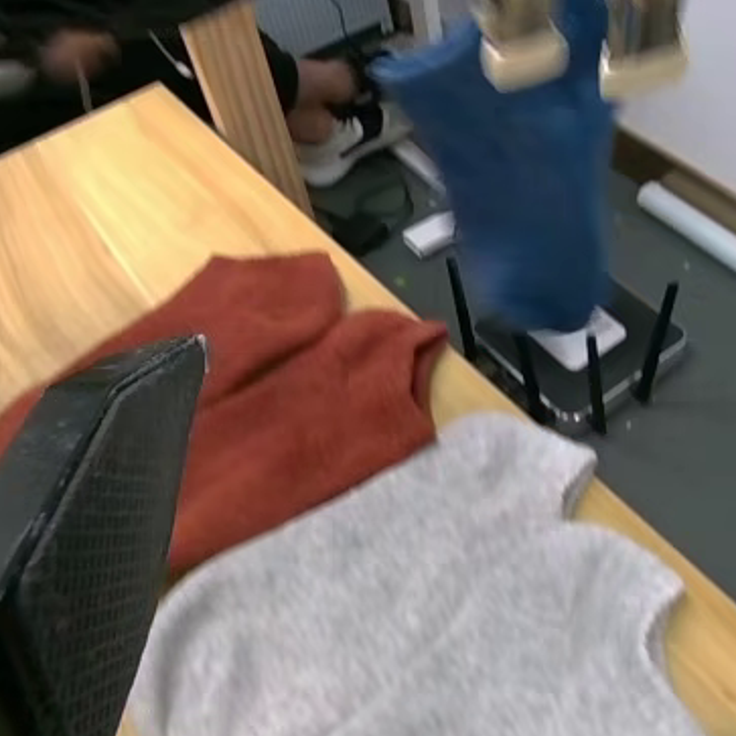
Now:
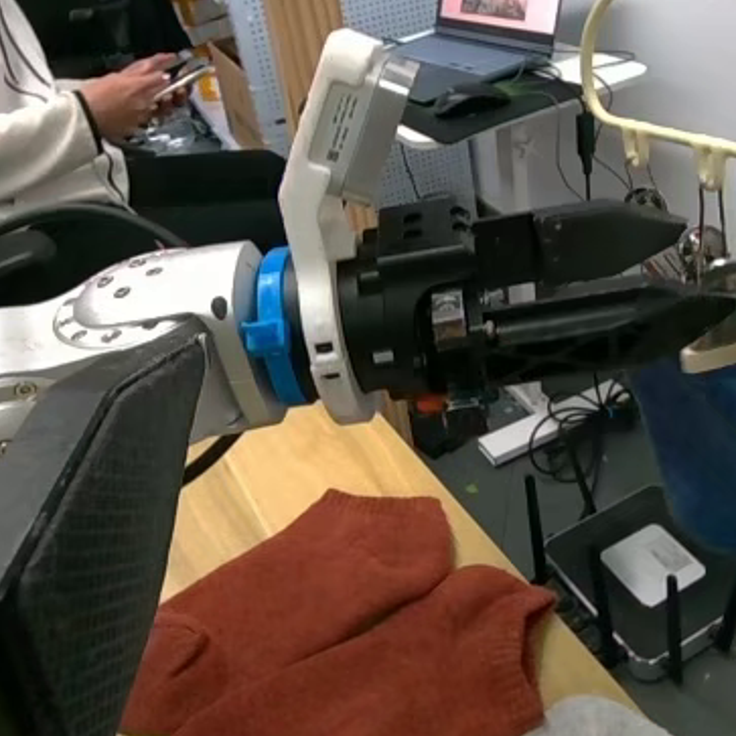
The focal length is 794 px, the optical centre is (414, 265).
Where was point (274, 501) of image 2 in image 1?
[156, 274]
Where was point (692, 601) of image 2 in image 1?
[614, 361]
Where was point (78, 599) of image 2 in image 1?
on the gripper
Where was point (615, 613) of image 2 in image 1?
[540, 378]
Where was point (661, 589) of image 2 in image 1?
[583, 350]
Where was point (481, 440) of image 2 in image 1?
[406, 234]
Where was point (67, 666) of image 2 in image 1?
on the gripper
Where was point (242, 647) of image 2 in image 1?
hidden
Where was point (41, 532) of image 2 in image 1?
on the gripper
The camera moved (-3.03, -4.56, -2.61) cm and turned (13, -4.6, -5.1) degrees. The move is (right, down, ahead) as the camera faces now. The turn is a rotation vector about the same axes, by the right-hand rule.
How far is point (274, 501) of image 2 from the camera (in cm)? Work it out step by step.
In image 1: (156, 274)
Lens distortion: small
Without the rotation = (156, 274) rotated by (-13, 4.6, 5.1) degrees = (212, 435)
Shift in y = 435 - 501 = -66 px
Pixels from centre = 435 - 265 = 170 px
Depth = (focal length * move down - pixels from centre * move ahead) / shift = (794 * (-4.56) - 170 * (-2.61)) / (-66) = (-3620.64 - (-443.7)) / (-66) = -3176.94 / (-66) = 48.1 cm
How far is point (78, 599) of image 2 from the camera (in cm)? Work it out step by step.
In image 1: it moves with the camera, so can't triangulate
Depth ≈ 6.7 cm
